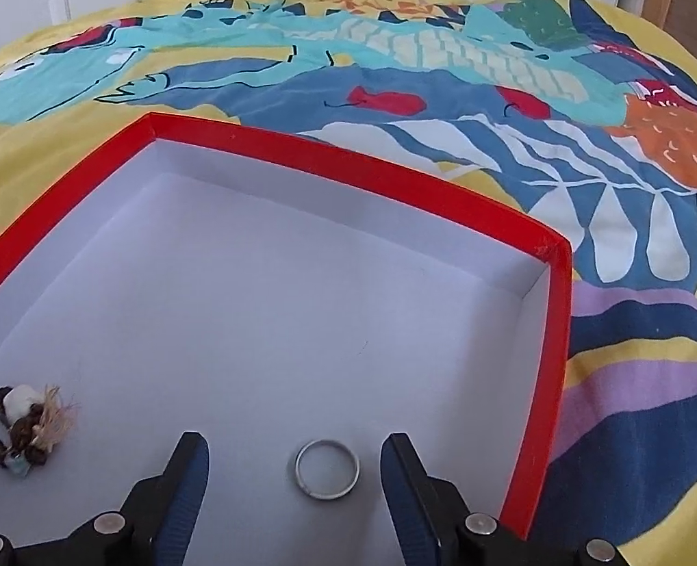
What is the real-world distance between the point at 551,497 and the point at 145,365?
14.5 cm

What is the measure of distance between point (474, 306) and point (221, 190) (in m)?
0.14

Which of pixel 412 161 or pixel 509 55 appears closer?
pixel 412 161

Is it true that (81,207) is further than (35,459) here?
Yes

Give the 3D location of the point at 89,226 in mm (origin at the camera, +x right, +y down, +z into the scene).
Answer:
(-124, -31, 176)

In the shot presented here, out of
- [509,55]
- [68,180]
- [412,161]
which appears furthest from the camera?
[509,55]

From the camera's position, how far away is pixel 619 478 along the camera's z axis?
0.341 feet

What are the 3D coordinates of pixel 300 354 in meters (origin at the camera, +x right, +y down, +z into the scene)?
(-0.017, 0.026, 0.149)

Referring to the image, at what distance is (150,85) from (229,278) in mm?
273

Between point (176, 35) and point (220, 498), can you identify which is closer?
point (220, 498)

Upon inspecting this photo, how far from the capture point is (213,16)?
556 mm

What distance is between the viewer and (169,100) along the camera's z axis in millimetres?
295

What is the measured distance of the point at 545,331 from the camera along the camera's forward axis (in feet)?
0.44

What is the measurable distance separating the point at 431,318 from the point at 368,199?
0.187ft

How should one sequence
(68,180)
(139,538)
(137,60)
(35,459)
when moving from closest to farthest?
(139,538) → (35,459) → (68,180) → (137,60)

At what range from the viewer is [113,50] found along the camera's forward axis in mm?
446

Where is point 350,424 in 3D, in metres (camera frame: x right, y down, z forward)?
(0.001, 0.046, 0.132)

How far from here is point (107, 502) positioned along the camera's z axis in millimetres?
103

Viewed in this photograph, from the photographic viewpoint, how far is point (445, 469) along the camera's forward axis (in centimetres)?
12.3

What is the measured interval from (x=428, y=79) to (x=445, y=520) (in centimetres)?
37.1

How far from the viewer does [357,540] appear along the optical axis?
10.6cm

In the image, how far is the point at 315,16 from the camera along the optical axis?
1.865 ft

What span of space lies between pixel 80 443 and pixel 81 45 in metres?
0.66
